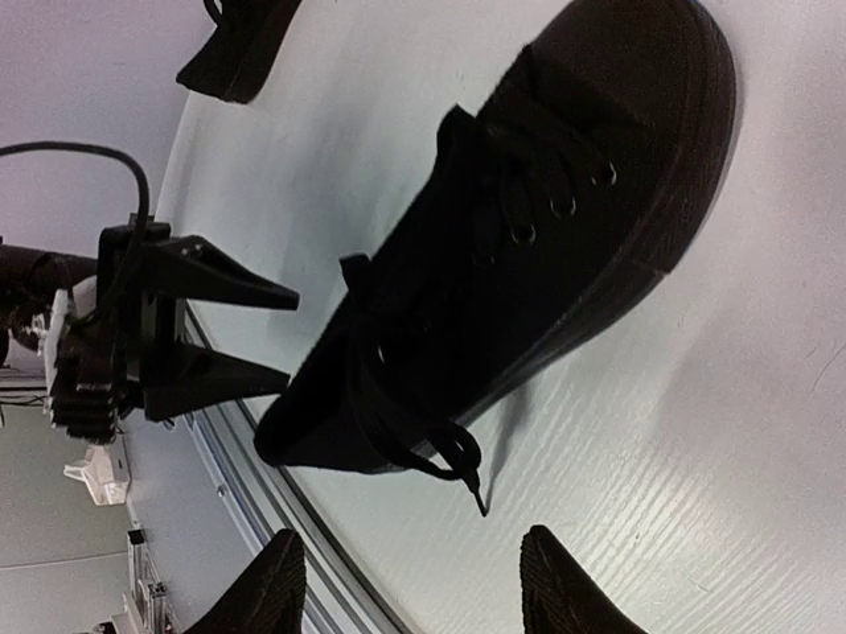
(1) Looking at the image, how far left or right of the fingertips is the shoe at (565,197)? I need it in millimeters. Roughly is fine. Reply in plain English.
Solution: I need to move sideways to line up with the shoe at (565,197), and the move is 44 millimeters to the right.
(2) Per the end effector's camera, does it need to go up or down to point at the shoe at (565,197)? Reply in plain English.
Solution: For pointing at the shoe at (565,197), the required shift in the wrist image is up.
(3) Forward distance along the gripper's pointing direction, fingertips to the shoe at (565,197)? I need it in millimeters. Roughly is fine. Reply in plain English.
Solution: For the fingertips to be even with the shoe at (565,197), the arm must advance 73 millimeters.
